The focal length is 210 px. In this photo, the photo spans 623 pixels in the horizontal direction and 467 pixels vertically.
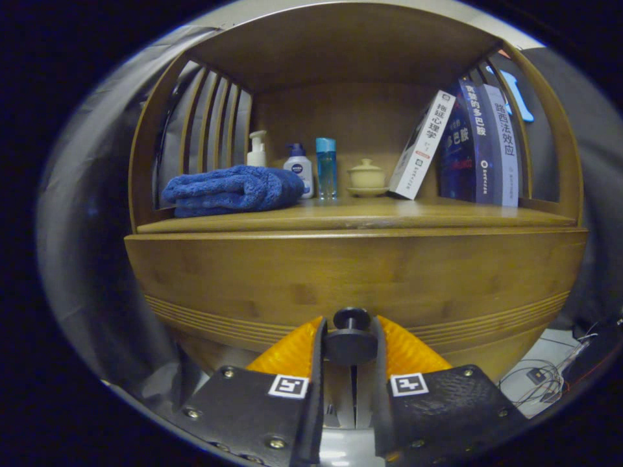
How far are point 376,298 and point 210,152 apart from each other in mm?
409

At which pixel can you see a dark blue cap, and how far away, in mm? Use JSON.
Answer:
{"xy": [295, 150], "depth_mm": 422}

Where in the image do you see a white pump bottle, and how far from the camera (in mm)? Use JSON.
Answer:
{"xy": [256, 150], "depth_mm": 429}

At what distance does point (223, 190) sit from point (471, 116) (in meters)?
0.37

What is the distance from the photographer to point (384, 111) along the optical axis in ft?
1.37

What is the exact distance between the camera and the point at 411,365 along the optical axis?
72mm

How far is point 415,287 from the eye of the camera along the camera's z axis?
13.3cm

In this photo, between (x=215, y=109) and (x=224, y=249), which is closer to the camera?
(x=224, y=249)

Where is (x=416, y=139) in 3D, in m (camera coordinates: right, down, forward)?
(0.170, -0.190, 0.297)

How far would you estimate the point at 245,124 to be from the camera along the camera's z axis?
0.46 meters

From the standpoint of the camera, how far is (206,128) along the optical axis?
0.32 metres

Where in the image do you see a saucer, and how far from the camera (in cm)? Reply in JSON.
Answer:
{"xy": [367, 192], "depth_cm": 37.1}

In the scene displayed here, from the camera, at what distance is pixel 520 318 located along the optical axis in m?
0.11

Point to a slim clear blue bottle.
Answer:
(326,167)

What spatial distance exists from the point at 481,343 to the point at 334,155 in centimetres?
41.6

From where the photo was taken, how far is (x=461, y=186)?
28.9 cm

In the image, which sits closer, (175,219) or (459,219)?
(459,219)

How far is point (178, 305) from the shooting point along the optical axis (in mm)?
191

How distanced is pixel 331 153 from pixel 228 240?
0.31m

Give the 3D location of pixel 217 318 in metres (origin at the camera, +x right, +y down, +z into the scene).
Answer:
(-0.095, 0.091, 0.177)

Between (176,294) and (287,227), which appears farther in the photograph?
(176,294)
